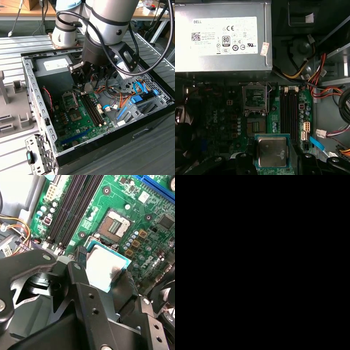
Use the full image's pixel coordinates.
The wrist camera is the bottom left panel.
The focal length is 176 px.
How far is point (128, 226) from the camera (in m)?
0.271
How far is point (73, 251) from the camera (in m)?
0.299
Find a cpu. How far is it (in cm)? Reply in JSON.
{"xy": [104, 268], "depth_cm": 14.8}
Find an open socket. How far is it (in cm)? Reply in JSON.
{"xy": [115, 225], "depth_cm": 27.2}
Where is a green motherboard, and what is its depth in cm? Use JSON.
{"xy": [153, 241], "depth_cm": 28.5}
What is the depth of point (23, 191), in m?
0.261
